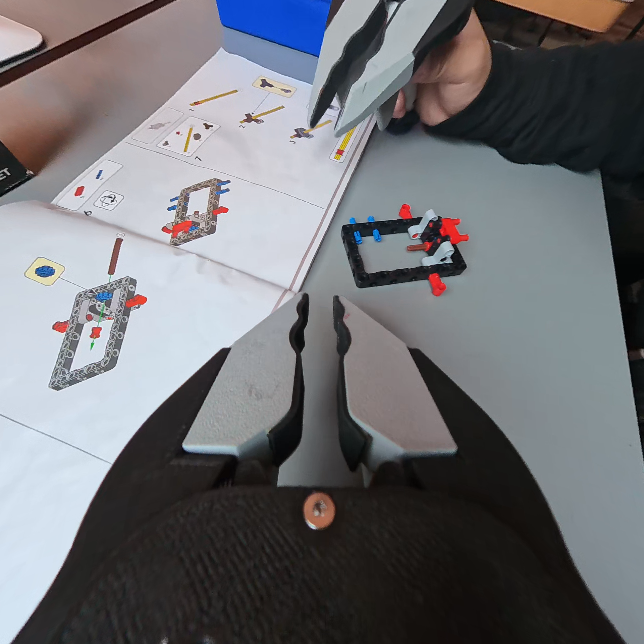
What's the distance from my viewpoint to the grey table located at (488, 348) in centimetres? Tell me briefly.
About 19.1 centimeters from the camera.

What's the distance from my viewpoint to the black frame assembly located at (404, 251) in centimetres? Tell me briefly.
About 22.1 centimeters from the camera.

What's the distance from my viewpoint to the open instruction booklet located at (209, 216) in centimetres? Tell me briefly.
About 20.7 centimeters from the camera.

